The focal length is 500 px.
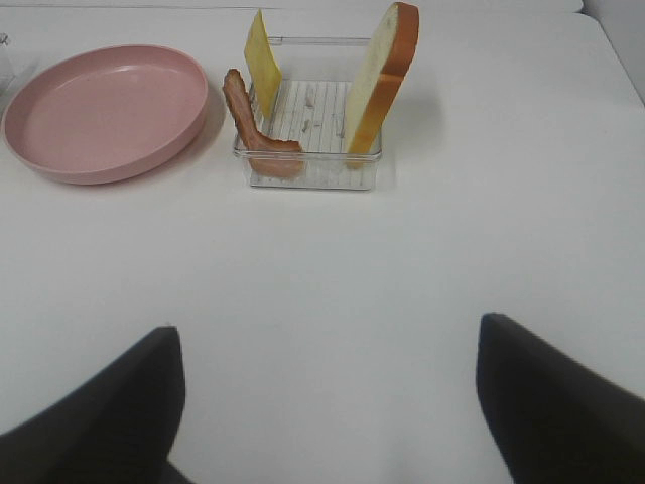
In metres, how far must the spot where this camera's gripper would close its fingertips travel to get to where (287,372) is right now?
0.251

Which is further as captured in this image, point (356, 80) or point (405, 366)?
point (356, 80)

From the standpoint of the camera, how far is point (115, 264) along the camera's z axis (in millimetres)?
422

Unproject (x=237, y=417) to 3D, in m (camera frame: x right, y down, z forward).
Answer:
(-0.058, 0.130, 0.340)

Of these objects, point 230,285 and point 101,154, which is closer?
point 230,285

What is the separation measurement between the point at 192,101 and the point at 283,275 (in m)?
0.241

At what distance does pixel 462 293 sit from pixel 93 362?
0.280 m

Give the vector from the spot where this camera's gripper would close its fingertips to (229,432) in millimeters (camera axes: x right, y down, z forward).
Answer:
(-62, 106, 214)

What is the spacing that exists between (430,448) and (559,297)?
0.157 m

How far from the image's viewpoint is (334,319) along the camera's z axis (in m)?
0.384

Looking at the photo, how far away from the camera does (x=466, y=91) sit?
0.558 metres

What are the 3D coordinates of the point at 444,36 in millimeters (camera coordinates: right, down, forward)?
(150, -231, 627)

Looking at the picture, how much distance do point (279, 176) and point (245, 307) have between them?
0.426 ft

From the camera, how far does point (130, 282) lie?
41.1cm

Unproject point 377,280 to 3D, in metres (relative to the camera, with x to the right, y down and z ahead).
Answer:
(0.044, 0.046, 0.405)

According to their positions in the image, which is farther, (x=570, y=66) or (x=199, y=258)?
(x=570, y=66)

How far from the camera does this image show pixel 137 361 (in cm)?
9.7

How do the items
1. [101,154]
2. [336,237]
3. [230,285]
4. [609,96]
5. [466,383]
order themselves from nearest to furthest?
1. [466,383]
2. [230,285]
3. [336,237]
4. [101,154]
5. [609,96]

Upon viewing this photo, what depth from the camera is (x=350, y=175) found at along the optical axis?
1.501ft

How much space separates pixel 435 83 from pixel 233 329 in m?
0.360

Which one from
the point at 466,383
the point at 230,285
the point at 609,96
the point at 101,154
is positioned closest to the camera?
the point at 466,383

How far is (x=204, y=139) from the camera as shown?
52.0 cm

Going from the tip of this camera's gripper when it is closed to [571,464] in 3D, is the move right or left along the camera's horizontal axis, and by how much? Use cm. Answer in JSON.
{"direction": "right", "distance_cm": 3.9}

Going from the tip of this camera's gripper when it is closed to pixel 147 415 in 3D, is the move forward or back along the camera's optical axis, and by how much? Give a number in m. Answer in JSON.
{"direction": "back", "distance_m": 0.023}

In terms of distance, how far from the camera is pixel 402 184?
0.472m

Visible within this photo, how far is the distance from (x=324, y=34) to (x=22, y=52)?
0.373 m

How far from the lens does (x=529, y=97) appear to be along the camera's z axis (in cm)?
54.7
